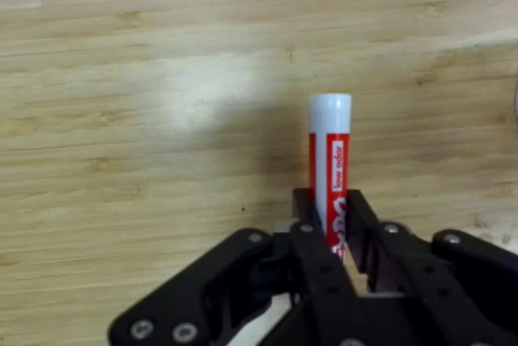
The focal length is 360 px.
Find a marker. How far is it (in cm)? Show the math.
Position in the image: (329, 136)
Opposite edges: (309, 176), (346, 176)
Apparent size = 346 - 309 = 37 px
Physical size ≈ 1.6 cm
Distance = focal length * physical size / apparent size = 360 * 1.6 / 37 = 15.6 cm
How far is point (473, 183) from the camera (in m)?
0.188
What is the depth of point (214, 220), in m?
0.187
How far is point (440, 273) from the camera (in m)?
0.096
